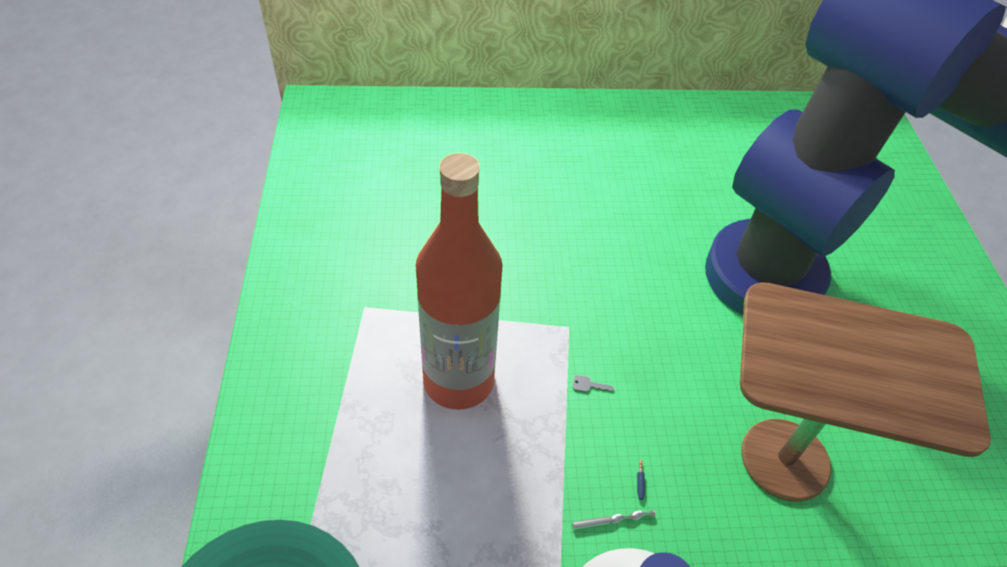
[request] How far does the plug at [641, 481] sit from the key at [588, 384]? (Unit: cm)
[reply] 11.8 cm
[request] Is the plug at [641, 481] more distant from the camera than 36 cm? (Y/N)
[reply] Y
[request] Is it the bottle at [459, 293] or the key at [588, 384] that's closer to the camera?
[reply] the bottle
[request] In terms of depth, which comes first from the camera: the point at [192, 478] or the point at [413, 354]?
[reply] the point at [413, 354]
[request] How far is the point at [85, 492] from where the picture was taken? (Unit: cm)
[reply] 155.8 cm
[request] Along the viewing direction, how far away is the point at [444, 350]? (Unit: cm)
[reply] 69.2 cm
